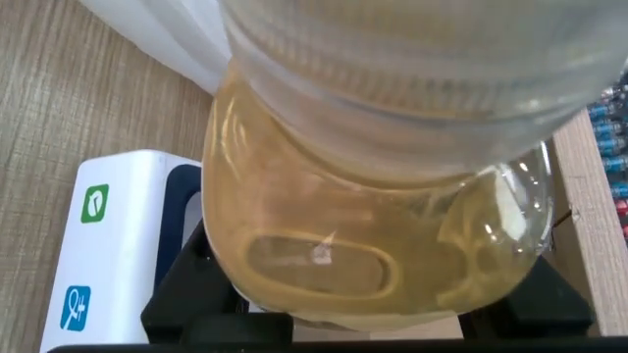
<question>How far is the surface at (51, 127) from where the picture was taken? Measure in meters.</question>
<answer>I'd estimate 0.166 m.</answer>
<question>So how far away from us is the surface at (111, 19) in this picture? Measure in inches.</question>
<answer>That's 7.5 in.</answer>
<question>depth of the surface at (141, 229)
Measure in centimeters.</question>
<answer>Around 14.7 cm.</answer>
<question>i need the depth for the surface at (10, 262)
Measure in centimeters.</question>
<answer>About 14.5 cm from the camera.</answer>
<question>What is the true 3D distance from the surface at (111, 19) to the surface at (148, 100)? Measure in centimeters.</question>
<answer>Around 5.2 cm, point to point.</answer>
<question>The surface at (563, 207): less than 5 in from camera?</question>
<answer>no</answer>
